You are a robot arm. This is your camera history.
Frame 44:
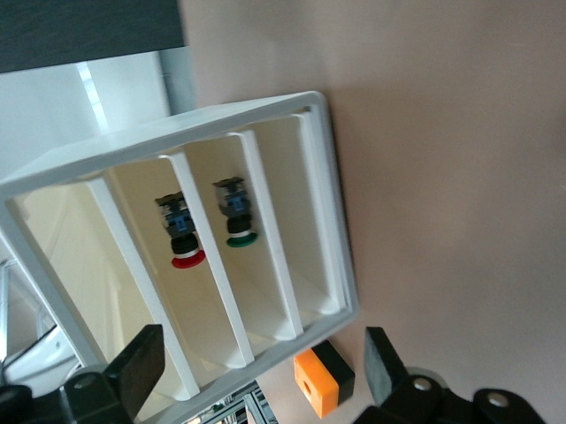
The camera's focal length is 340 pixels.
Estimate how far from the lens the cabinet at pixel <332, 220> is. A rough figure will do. 0.39 m
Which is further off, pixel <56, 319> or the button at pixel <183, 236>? the button at pixel <183, 236>
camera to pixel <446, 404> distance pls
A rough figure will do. 0.10 m
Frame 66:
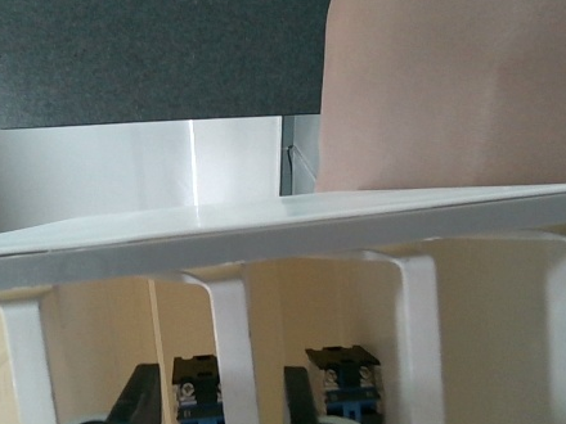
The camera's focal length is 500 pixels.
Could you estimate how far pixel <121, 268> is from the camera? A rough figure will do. 0.16 m
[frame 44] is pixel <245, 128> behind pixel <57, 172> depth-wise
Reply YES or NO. YES
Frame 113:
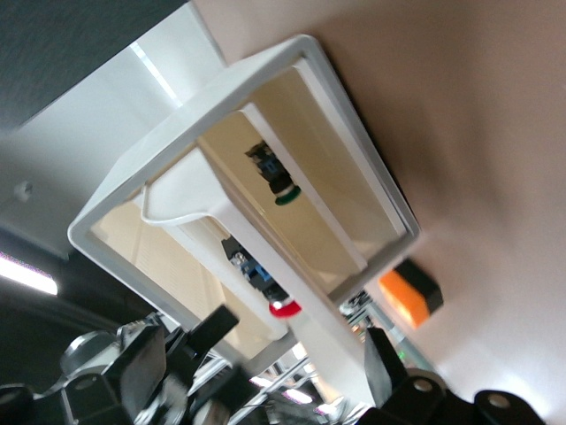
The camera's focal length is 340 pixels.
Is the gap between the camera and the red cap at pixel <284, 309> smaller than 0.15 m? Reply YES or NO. NO
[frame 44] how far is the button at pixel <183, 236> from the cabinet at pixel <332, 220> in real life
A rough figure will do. 0.16 m
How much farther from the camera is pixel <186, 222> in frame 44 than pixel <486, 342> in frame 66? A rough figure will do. 0.11 m
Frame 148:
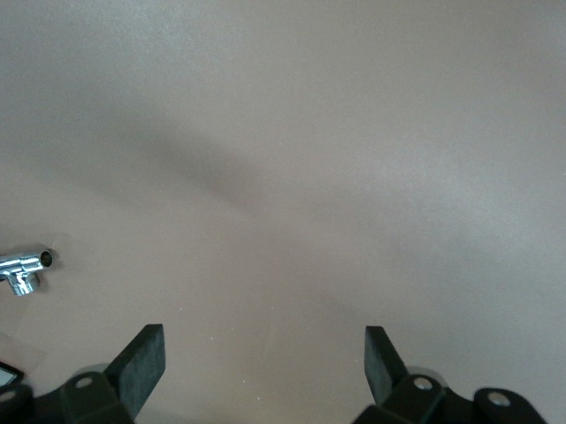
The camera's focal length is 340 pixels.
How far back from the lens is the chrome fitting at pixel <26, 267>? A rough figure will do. 0.30 m
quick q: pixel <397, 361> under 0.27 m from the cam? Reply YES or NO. YES
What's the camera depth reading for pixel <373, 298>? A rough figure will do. 0.32 m
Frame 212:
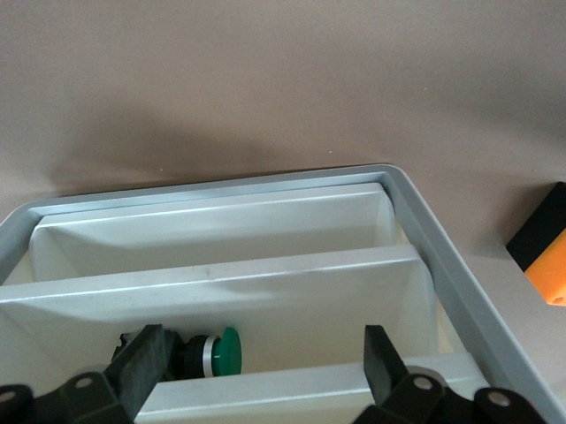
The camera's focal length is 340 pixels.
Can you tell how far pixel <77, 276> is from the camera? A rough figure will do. 0.27 m
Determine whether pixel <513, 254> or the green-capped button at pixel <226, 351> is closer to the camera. the green-capped button at pixel <226, 351>
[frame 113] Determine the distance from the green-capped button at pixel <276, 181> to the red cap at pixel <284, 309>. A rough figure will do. 0.19 m
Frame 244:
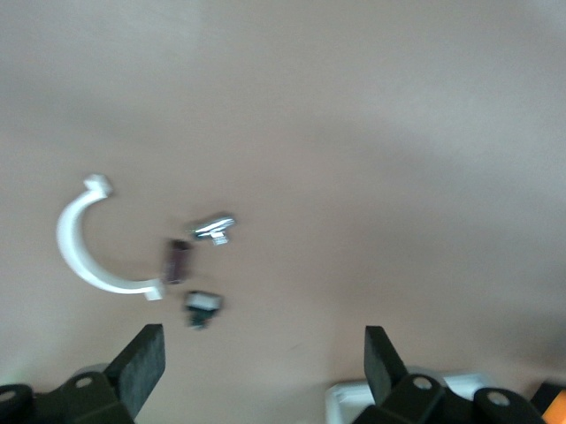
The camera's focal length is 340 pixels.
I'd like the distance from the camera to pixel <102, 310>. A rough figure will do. 0.54 m
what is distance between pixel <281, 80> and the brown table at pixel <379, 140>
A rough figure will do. 0.15 m
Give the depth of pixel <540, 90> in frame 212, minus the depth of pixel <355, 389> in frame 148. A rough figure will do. -0.13 m
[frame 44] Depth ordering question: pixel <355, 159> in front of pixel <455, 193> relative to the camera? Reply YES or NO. NO
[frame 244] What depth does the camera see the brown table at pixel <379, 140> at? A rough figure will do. 0.46 m
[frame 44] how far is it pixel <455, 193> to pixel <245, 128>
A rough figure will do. 0.19 m
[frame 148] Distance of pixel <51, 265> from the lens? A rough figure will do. 0.32 m
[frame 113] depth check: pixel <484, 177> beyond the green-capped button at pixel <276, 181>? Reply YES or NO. NO
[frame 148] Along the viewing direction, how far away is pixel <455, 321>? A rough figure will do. 0.33 m
